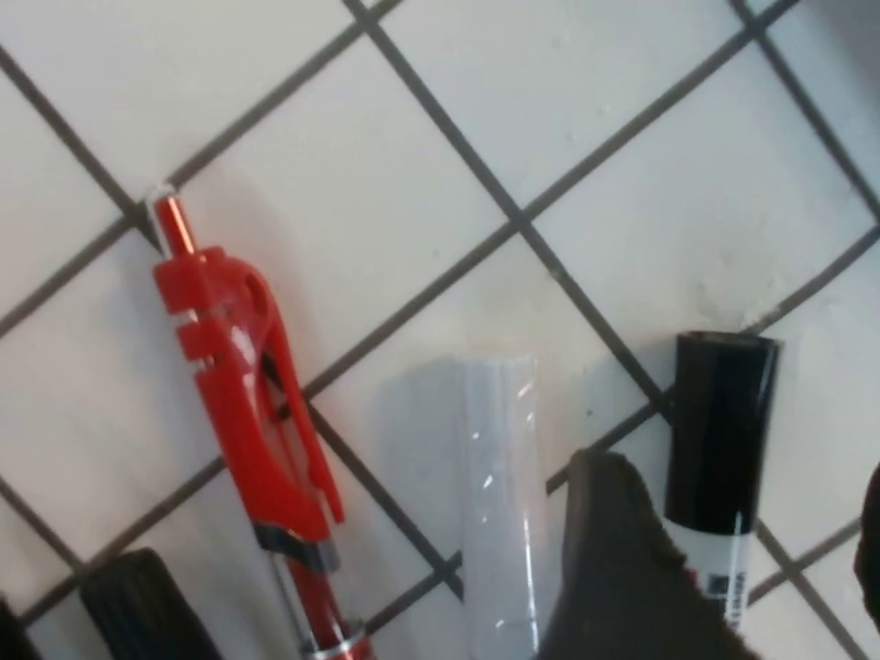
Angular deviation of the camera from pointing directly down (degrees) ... 8
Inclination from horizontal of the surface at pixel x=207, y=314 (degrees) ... 3
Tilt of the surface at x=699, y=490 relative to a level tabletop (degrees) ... 41
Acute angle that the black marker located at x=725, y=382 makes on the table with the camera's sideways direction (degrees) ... 87
